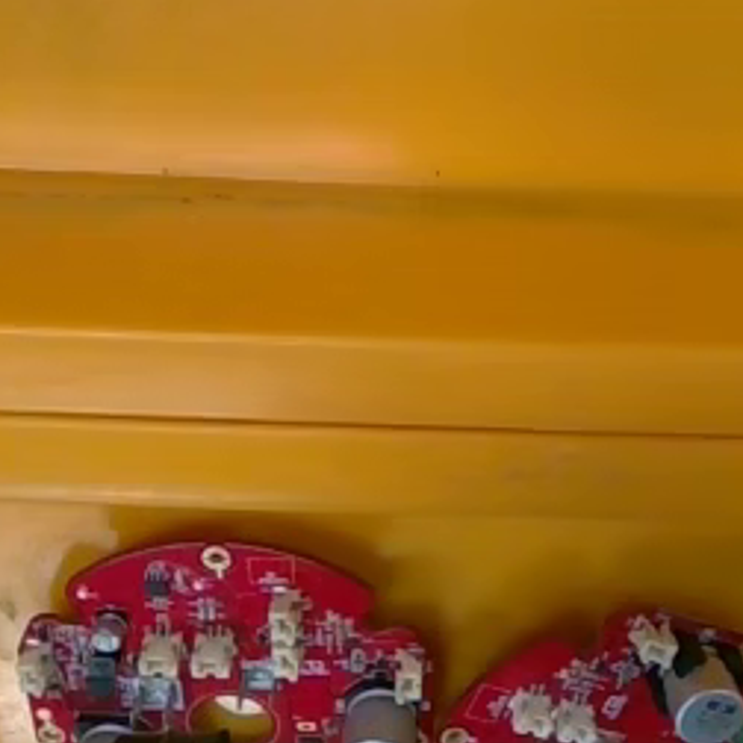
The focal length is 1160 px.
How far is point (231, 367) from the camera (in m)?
0.18
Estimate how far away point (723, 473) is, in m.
0.18
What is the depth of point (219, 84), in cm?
22.9
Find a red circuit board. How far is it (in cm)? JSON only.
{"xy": [296, 644], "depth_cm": 25.0}
